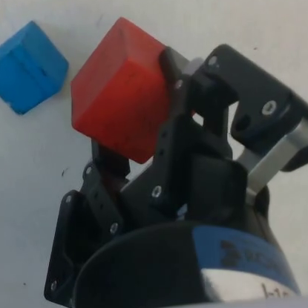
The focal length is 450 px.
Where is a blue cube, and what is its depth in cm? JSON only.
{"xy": [24, 67], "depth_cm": 36.5}
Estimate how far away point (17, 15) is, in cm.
39.2
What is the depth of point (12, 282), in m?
0.623
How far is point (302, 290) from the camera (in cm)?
56.7
